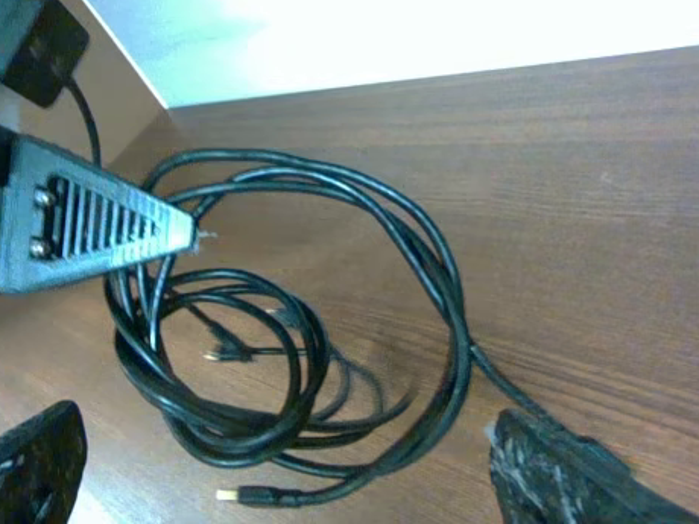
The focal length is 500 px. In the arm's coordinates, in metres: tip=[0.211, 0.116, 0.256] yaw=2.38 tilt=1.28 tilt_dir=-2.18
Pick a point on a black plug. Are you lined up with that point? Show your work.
Black plug: pixel (25, 38)
Spot straight below the gripper: below the picture
Error right in the picture ≈ -0.094 m
Error up in the picture ≈ 0.161 m
Picture right, in the arm's axes = (cos(yaw), sin(yaw)) = (cos(2.38), sin(2.38)) = (-0.724, 0.690)
Picture up, in the arm's axes = (-sin(yaw), cos(yaw)) = (-0.690, -0.724)
Move = error right × picture right + error up × picture up = -0.094 × (-0.724, 0.690) + 0.161 × (-0.690, -0.724) = (-0.043, -0.181) m
New position = tip + move = (0.211, 0.116) + (-0.043, -0.181) = (0.168, -0.065) m
Length of the move = √((-0.043)² + (-0.181)²) = 0.186 m
Lined up (within 0.02 m)? 0.186 ≥ 0.02, so no
